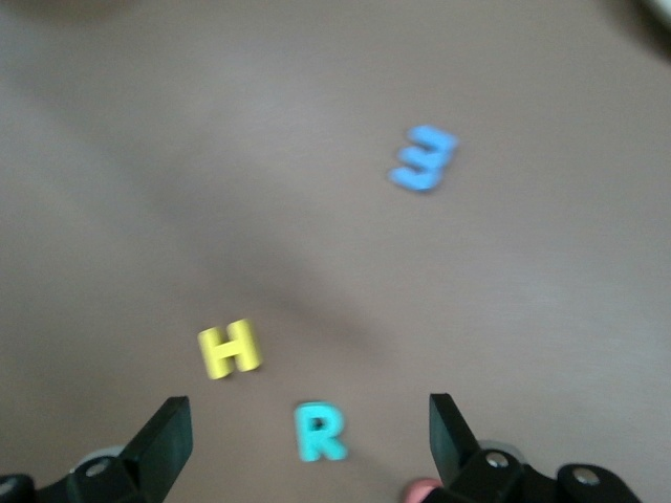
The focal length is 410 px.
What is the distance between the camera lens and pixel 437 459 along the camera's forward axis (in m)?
0.14

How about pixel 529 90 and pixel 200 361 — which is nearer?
pixel 529 90

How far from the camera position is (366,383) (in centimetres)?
25.4

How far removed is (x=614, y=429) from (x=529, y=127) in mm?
186

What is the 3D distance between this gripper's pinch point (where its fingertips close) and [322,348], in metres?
0.10

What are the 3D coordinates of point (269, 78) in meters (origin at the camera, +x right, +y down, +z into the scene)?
(-0.045, -0.117, 0.269)

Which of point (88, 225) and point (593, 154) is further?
point (88, 225)

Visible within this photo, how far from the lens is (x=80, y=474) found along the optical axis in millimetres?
101

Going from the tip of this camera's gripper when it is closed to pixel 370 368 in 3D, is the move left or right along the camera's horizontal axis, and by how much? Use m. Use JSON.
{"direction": "right", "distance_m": 0.031}

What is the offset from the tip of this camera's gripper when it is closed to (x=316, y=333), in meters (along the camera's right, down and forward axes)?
(-0.003, -0.008, 0.096)

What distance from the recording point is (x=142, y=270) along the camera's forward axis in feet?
0.91

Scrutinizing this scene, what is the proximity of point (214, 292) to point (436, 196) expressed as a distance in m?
0.16

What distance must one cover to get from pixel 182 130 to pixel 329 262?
0.14m

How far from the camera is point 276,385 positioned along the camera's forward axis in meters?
0.26

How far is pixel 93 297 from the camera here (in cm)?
28.0

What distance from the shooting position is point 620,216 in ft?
0.78

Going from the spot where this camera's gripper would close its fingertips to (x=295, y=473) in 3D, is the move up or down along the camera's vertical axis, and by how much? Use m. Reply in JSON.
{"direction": "down", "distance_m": 0.081}

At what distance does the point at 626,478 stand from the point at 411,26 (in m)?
0.30

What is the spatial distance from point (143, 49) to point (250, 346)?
220 mm

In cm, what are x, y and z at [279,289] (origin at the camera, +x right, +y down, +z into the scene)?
(-3.8, 2.4, 26.3)

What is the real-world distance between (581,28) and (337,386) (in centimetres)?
26.7

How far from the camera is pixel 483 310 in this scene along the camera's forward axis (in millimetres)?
246

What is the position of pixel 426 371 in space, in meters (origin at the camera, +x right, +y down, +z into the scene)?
(0.054, 0.073, 0.250)

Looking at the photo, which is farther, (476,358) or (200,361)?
(200,361)

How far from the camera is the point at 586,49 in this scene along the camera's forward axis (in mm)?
244
